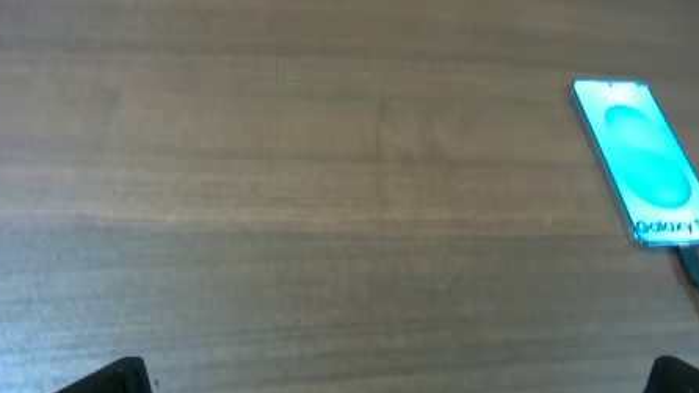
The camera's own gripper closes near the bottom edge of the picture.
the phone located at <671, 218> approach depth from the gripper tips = 22.7cm.
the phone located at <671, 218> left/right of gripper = Right.
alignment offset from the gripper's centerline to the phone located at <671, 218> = Right: 17.9cm, then down: 8.3cm.
